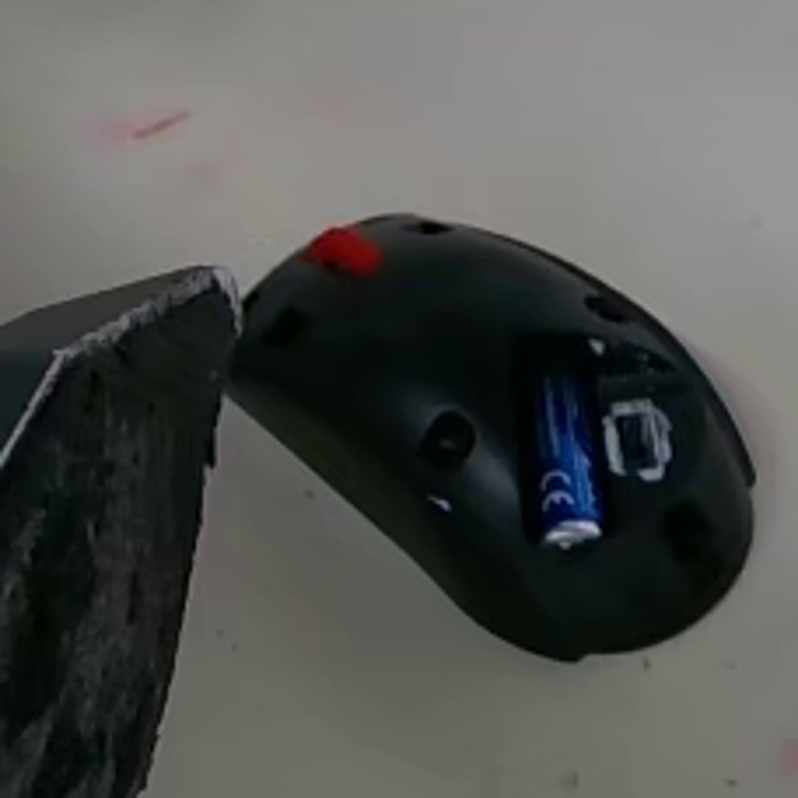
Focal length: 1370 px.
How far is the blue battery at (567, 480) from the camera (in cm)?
23.2
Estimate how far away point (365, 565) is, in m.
0.234
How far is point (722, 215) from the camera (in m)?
0.297
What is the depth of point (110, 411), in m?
0.077
